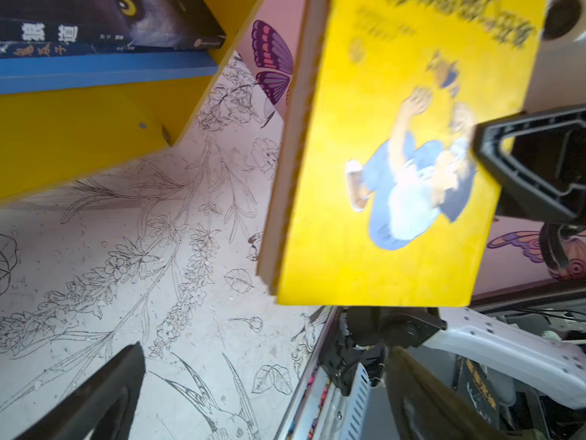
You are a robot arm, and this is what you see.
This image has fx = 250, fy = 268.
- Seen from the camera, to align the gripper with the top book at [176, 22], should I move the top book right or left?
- Right
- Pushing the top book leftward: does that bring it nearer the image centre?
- No
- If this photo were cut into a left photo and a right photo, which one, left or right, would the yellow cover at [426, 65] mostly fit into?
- Right
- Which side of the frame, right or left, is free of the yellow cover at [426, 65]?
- Left
